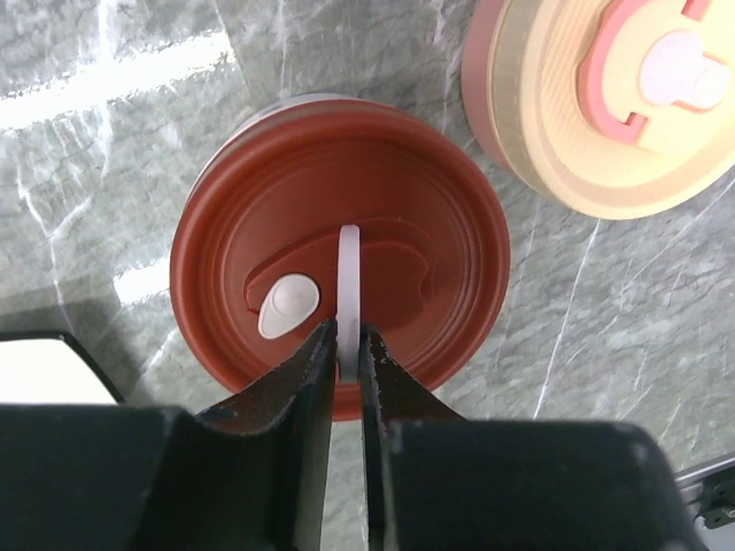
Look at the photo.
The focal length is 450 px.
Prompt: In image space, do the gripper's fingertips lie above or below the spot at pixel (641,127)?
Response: Below

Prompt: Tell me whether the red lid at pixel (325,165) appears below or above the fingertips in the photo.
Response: Above

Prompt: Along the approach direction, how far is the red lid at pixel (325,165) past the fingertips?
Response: Around 28 mm

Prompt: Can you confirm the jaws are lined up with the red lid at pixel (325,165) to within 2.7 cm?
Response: No

